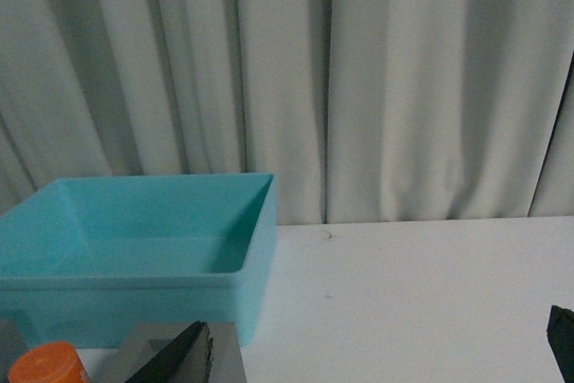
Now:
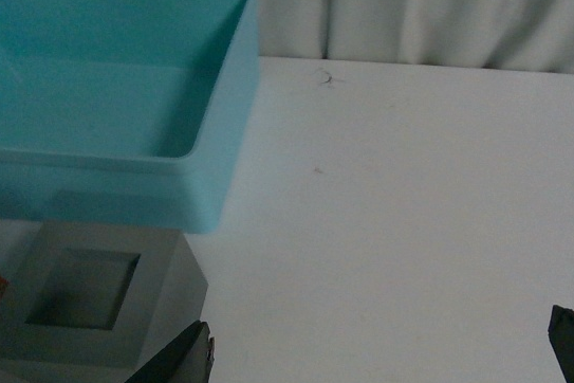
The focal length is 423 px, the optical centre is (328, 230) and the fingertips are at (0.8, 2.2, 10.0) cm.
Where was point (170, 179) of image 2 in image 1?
[223, 292]
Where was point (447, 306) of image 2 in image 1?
[445, 382]
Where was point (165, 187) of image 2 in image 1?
[218, 300]
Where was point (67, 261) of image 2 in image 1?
[149, 352]
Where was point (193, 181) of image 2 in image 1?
[240, 294]
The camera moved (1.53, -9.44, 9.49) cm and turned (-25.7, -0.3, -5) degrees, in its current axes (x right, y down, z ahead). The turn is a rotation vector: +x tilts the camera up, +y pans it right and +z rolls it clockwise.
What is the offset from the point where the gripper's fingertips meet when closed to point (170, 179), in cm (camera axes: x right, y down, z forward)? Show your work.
In image 1: (223, 292)
Lens distortion: small
With the camera's turn undone = (223, 292) rotated by (25.7, 0.3, 5) degrees = (224, 88)
Parallax in y = 88 - 179 = -91 px
Pixels from centre = 88 - 230 = -142 px
Depth = (focal length · move down - pixels from centre · move ahead) / parallax = (423 · (-9.44) - (-142) · 9.49) / (-91) = (-3993.12 - (-1347.58)) / (-91) = -2645.54 / (-91) = 29.1 cm
Right of the camera = (x - centre x) · depth / focal length = (170 - 328) · 29.1 / 423 = -10.9 cm
Down from the camera = (y - centre y) · depth / focal length = (179 - 230) · 29.1 / 423 = -3.5 cm
From the fingertips = (right, down, depth) - fingertips = (-10.9, -3.5, 29.1) - (0.8, 2.2, 10.0) = (-11.7, -5.7, 19.1) cm
Between the fingers? no
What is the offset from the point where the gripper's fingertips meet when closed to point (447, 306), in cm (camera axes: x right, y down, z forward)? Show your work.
In image 1: (445, 382)
Lens distortion: small
With the camera's turn undone = (445, 382) rotated by (25.7, 0.3, 5) degrees = (436, 195)
Parallax in y = 195 - 306 = -111 px
Pixels from centre = 195 - 230 = -35 px
Depth = (focal length · move down - pixels from centre · move ahead) / parallax = (423 · (-9.44) - (-35) · 9.49) / (-111) = (-3993.12 - (-332.15)) / (-111) = -3660.97 / (-111) = 33.0 cm
Right of the camera = (x - centre x) · depth / focal length = (447 - 328) · 33.0 / 423 = 9.3 cm
Down from the camera = (y - centre y) · depth / focal length = (306 - 230) · 33.0 / 423 = 5.9 cm
From the fingertips = (right, down, depth) - fingertips = (9.3, 5.9, 33.0) - (0.8, 2.2, 10.0) = (8.5, 3.7, 23.0) cm
Between the fingers? no
